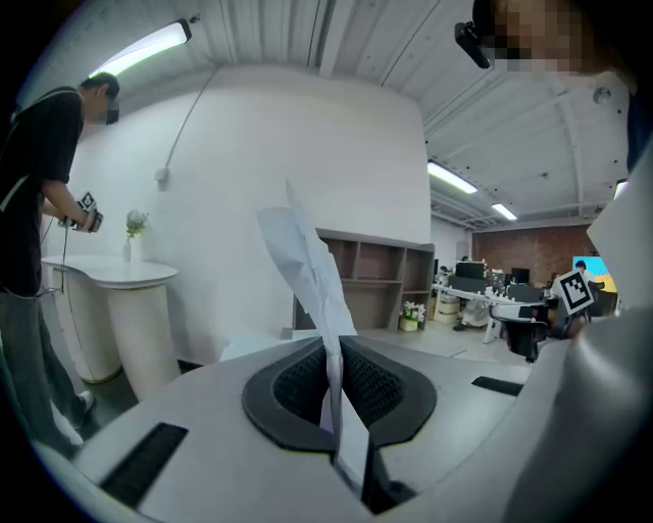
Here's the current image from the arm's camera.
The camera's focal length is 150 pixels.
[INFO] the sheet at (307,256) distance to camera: 109 millimeters
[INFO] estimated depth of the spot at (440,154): 1834 millimeters
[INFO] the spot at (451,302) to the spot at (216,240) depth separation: 1953 millimeters
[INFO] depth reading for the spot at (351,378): 85 millimeters
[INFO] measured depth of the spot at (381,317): 1006 millimeters
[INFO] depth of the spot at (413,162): 1039 millimeters
